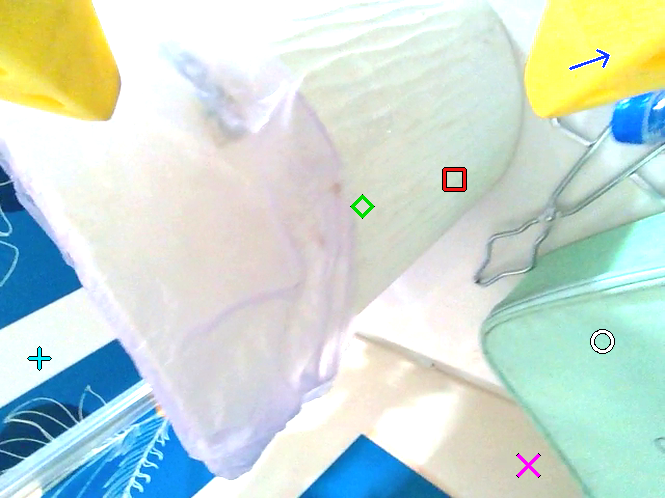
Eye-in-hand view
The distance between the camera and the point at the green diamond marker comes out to 0.200 m.
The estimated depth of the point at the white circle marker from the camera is 0.247 m.
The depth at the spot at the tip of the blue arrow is 0.069 m.
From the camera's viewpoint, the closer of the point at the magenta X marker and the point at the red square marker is the point at the red square marker.
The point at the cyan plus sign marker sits 0.664 m from the camera.
